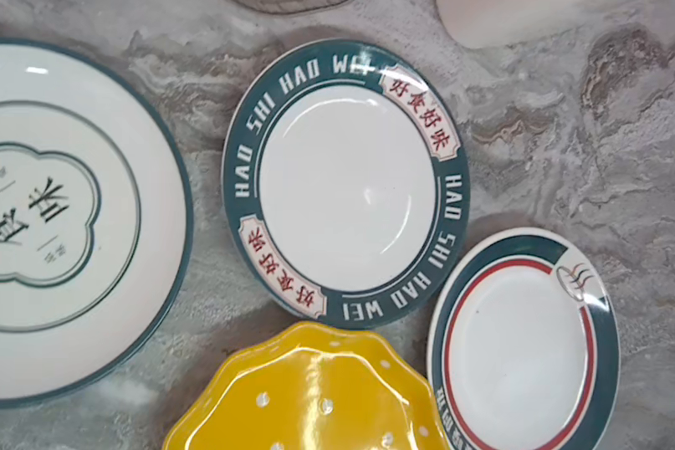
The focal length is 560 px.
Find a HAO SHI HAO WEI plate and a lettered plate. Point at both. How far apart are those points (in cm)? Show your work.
HAO SHI HAO WEI plate: pixel (345, 177), depth ≈ 38.6 cm
Lettered plate: pixel (523, 358), depth ≈ 43.7 cm
Gap in the image plane ≈ 19.0 cm
Depth gap = 43.7 - 38.6 = 5.1 cm
Straight-line distance = √(gap in the image plane² + depth gap²) = √(19.0² + 5.1²) = 19.7 cm
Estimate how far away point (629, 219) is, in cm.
49.9
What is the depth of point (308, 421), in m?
0.360
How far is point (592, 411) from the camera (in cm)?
44.7
